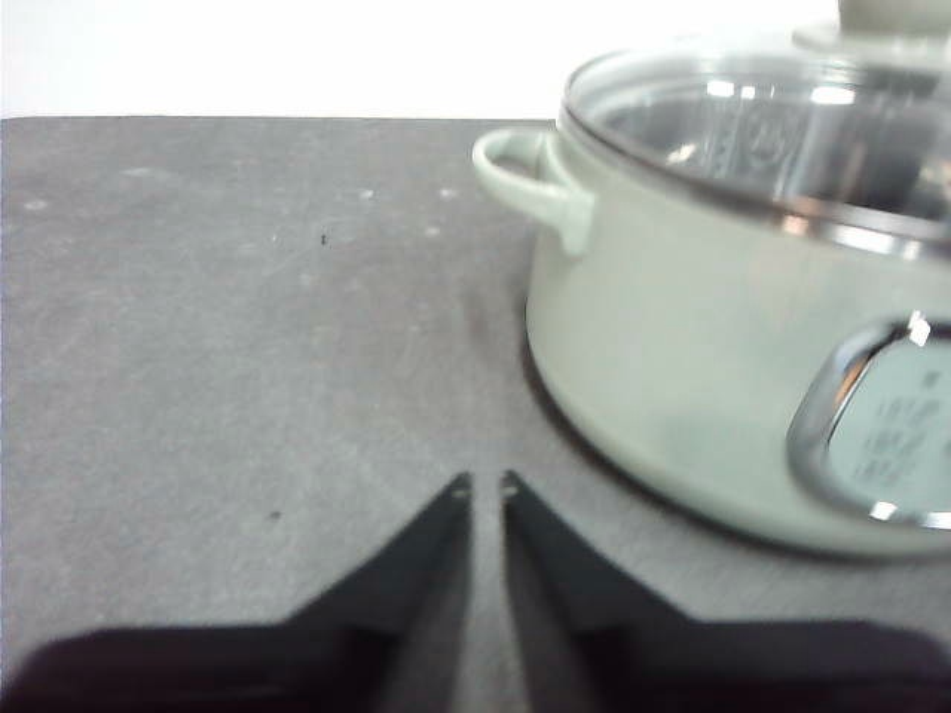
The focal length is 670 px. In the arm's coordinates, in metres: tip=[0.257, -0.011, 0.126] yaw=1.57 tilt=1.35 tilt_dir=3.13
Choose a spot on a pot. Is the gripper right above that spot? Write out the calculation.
Pot: at (737, 312)
Going straight down, the gripper lands: below the image
Error right in the image ≈ 0.078 m
Error up in the image ≈ 0.088 m
Image right, in the arm's axes = (cos(yaw), sin(yaw)) = (cos(1.57), sin(1.57)) = (0.001, 1.000)
Image up, in the arm's axes = (-sin(yaw), cos(yaw)) = (-1.000, 0.001)
Move = error right · image right + error up · image up = 0.078 · (0.001, 1.000) + 0.088 · (-1.000, 0.001) = (-0.088, 0.078) m
Target = tip + move = (0.257, -0.011) + (-0.088, 0.078) = (0.169, 0.067) m
Distance to move = √((-0.088)² + 0.078²) = 0.118 m
Lined up (within 0.02 m)? 0.118 ≥ 0.02, so no
